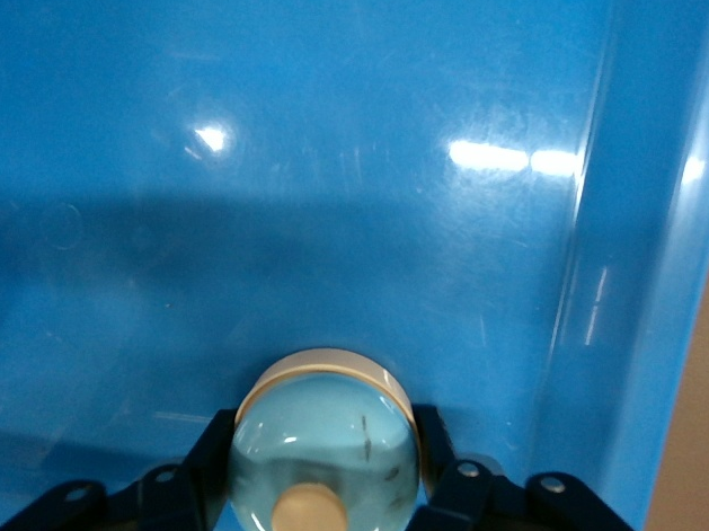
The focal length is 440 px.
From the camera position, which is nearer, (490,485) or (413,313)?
(490,485)

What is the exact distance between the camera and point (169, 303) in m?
0.155

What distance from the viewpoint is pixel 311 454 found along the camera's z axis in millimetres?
117

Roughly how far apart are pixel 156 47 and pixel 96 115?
3.1 centimetres

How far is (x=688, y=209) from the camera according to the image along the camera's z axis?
11.0 centimetres

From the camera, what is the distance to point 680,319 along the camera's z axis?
113 millimetres

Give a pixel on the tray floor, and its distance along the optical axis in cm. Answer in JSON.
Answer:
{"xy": [331, 165], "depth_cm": 14.3}

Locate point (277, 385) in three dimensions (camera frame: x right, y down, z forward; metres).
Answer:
(-0.023, 0.037, 0.134)

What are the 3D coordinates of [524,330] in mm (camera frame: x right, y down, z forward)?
(57, 22, 146)

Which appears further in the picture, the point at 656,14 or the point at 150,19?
the point at 150,19

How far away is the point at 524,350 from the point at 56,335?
6.62 inches

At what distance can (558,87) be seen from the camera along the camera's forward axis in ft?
0.441

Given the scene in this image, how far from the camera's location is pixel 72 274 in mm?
156

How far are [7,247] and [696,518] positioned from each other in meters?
0.265

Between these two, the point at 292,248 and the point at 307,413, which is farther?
the point at 292,248

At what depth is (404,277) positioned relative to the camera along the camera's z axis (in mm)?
147

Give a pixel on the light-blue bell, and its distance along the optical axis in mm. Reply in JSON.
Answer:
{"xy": [327, 457], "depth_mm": 116}

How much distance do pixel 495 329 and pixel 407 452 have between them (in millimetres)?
51

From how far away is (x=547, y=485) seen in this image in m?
0.102
